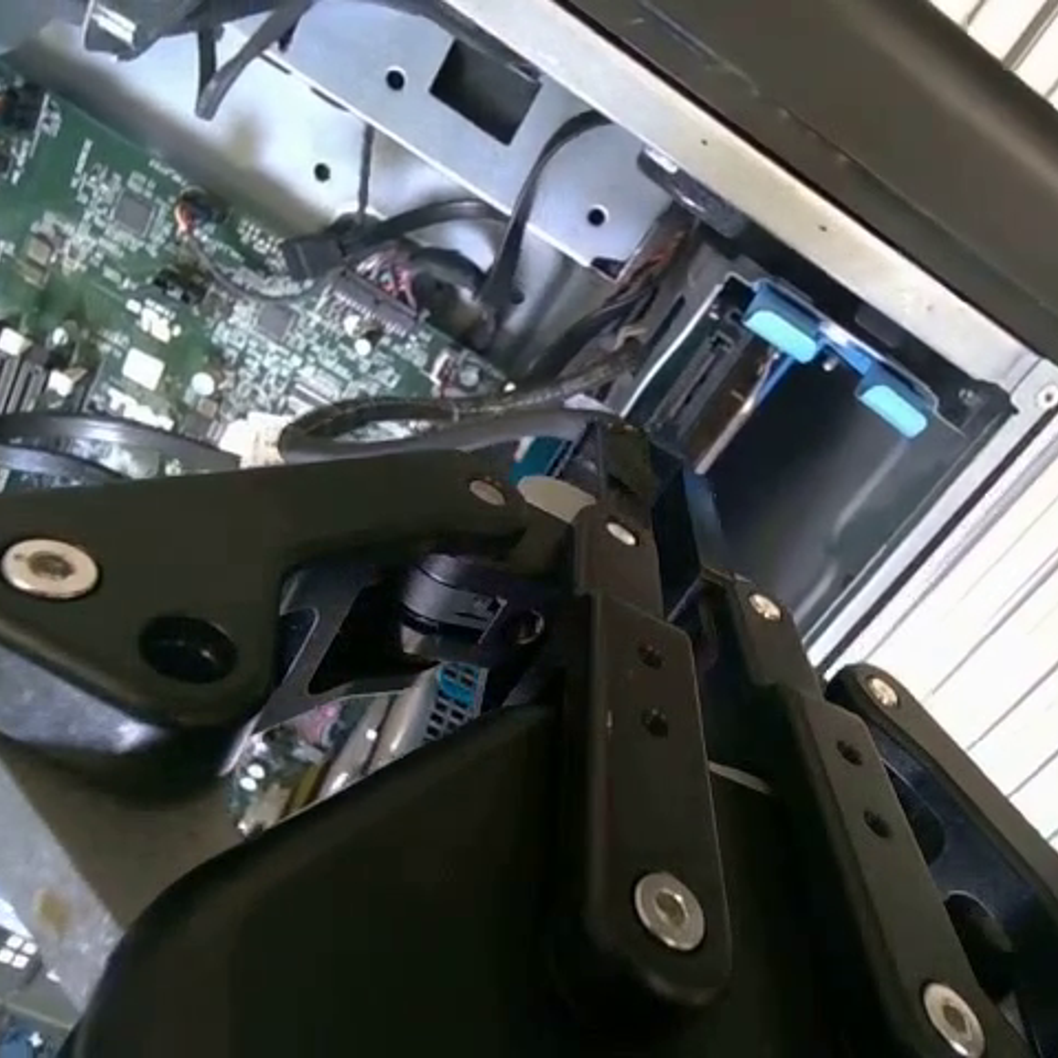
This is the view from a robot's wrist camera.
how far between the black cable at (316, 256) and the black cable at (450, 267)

0.045 m.

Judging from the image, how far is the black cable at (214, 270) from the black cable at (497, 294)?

0.131 m.

